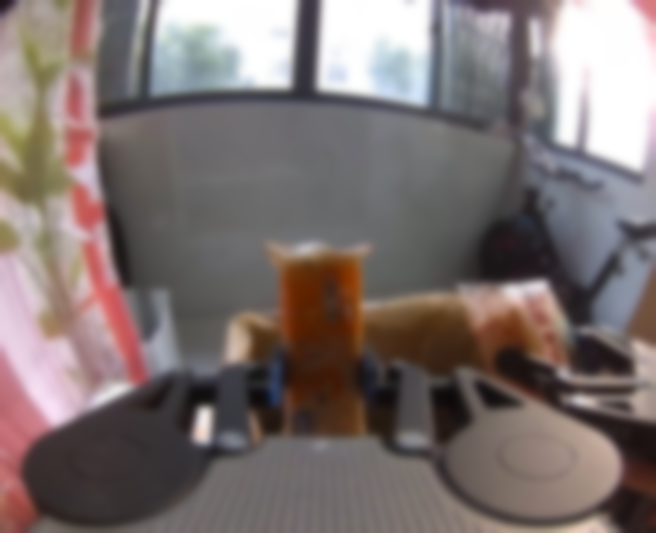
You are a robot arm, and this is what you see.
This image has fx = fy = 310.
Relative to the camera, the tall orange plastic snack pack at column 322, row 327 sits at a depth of 13 cm.
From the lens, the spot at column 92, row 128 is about 43 cm away.
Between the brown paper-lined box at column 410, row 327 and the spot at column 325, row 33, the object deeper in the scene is the spot at column 325, row 33.
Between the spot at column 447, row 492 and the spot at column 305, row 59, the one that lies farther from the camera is the spot at column 305, row 59.
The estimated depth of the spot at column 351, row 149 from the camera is 128 cm.
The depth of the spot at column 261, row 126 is 113 cm.
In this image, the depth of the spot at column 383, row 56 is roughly 123 cm.
